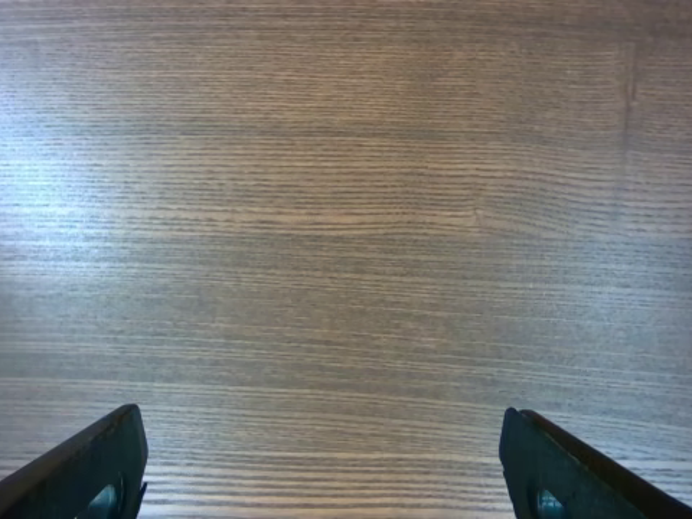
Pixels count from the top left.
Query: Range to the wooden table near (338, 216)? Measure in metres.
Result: Estimated at 0.248m.
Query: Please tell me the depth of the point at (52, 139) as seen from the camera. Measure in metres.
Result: 0.245m.
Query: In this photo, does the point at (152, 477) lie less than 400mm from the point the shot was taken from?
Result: Yes.
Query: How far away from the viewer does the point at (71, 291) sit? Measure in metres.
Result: About 0.248m from the camera.
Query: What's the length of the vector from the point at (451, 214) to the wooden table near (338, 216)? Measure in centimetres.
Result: Just about 6.0cm.
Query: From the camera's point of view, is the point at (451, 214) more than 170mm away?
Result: Yes.
